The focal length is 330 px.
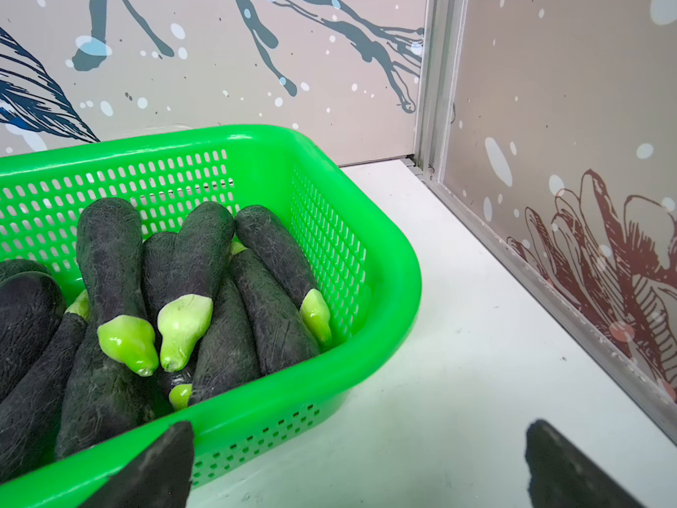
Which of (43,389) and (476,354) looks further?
(476,354)

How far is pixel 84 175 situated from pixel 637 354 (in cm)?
47.2

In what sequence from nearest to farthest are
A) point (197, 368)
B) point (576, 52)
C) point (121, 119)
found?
point (197, 368) → point (576, 52) → point (121, 119)

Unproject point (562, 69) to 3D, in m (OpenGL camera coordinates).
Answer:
(0.191, 0.147, -0.269)

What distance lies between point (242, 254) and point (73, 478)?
190mm

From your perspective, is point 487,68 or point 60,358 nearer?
point 60,358

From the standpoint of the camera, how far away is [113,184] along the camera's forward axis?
28.6 centimetres

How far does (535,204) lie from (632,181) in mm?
104

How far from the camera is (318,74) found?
1.431ft

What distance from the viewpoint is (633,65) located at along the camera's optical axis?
0.213m

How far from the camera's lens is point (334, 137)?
0.487 metres

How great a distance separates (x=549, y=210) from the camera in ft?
1.048

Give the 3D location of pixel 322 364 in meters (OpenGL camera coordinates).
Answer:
(-0.005, -0.038, -0.124)

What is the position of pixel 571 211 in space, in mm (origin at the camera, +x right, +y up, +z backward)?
(216, 37, -293)

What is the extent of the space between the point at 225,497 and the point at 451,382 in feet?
0.475

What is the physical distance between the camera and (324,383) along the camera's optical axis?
0.119 metres

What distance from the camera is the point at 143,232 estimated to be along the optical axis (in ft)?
1.016

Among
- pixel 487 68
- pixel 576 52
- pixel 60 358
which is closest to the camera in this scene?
pixel 60 358

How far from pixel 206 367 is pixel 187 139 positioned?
0.653 feet

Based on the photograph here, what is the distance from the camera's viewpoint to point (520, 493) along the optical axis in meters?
0.171

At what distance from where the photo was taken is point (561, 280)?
326 mm

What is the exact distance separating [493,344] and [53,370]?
280 mm

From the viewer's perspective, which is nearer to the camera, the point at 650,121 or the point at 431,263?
the point at 650,121
